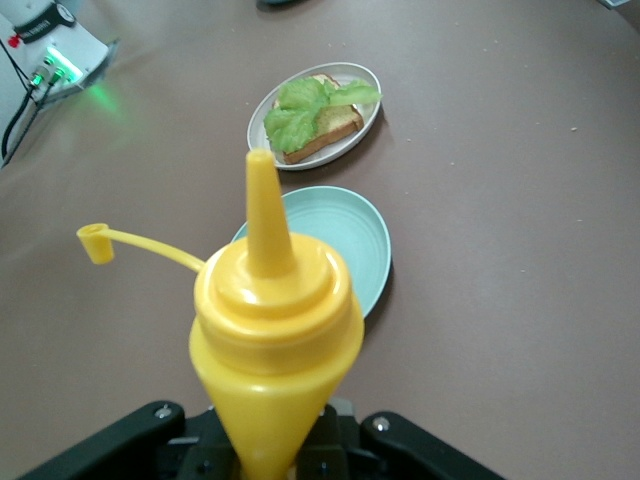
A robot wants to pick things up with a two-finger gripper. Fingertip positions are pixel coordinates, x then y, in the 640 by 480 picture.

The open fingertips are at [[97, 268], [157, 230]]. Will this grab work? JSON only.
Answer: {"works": true}

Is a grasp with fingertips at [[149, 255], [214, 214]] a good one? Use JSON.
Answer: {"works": false, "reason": "misses"}

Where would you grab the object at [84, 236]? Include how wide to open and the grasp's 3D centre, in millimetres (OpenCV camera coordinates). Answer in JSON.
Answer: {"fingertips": [[104, 256], [148, 228]], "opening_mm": 33, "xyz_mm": [-120, 0, 237]}

